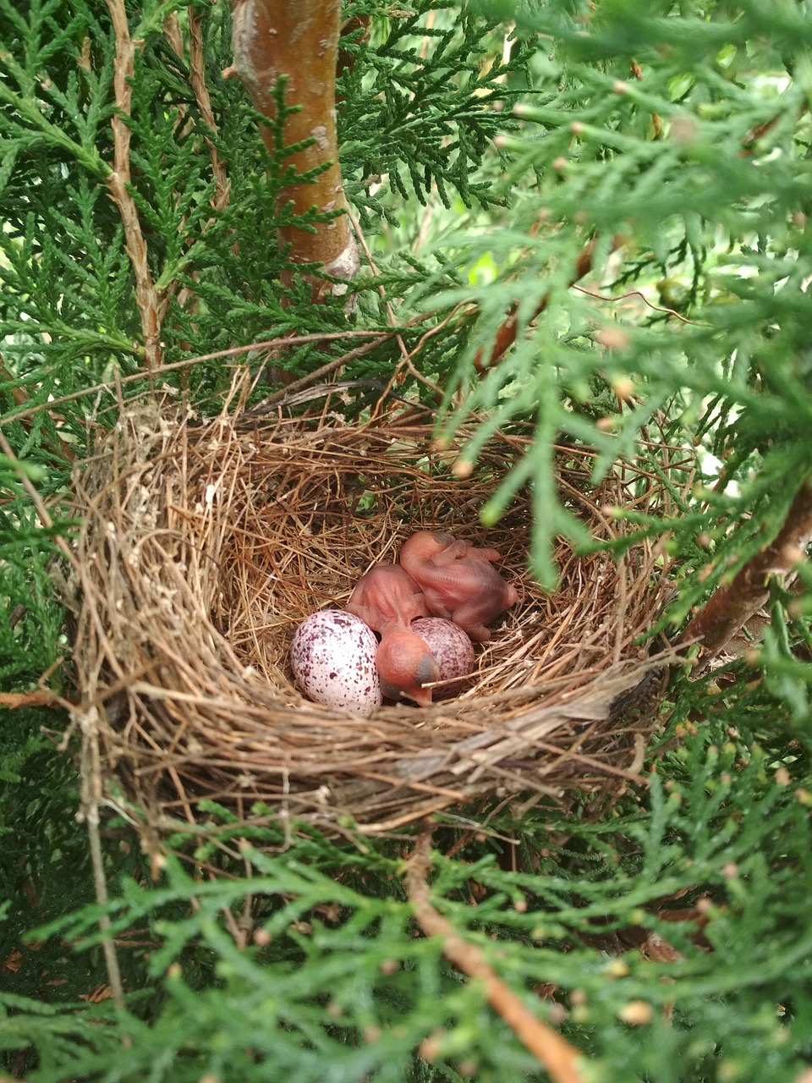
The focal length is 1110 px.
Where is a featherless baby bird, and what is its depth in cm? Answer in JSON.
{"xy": [397, 631], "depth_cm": 19.9}
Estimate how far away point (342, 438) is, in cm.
20.3
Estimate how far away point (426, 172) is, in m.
0.201
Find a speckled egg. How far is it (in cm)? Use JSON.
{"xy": [337, 661], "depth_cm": 19.0}
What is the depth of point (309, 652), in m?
0.191
